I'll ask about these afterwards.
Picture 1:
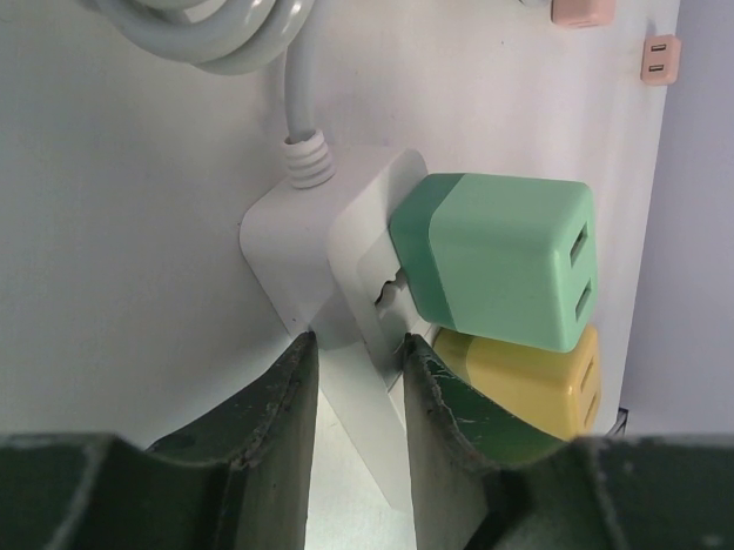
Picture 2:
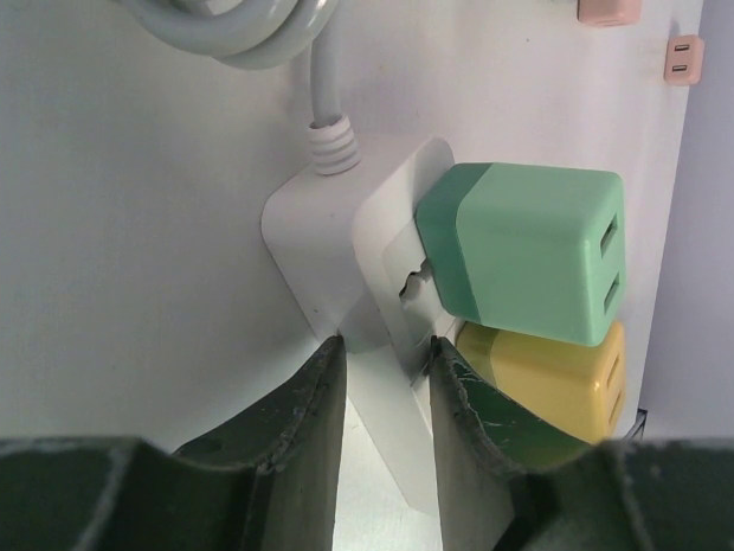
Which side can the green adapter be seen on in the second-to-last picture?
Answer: right
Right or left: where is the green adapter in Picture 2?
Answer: right
